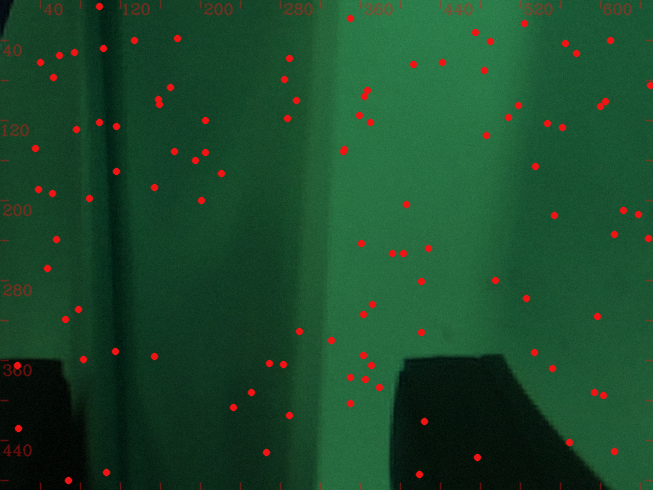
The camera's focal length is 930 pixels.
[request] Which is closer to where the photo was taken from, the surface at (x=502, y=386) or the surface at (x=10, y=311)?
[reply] the surface at (x=502, y=386)
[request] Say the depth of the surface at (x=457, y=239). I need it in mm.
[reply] 217 mm
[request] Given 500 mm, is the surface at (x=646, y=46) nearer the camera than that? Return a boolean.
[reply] true
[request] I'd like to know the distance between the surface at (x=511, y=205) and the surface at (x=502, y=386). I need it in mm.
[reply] 133 mm
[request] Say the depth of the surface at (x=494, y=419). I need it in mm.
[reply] 95 mm
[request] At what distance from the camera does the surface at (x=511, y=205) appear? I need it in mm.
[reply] 228 mm
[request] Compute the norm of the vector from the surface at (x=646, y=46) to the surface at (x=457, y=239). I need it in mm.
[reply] 91 mm
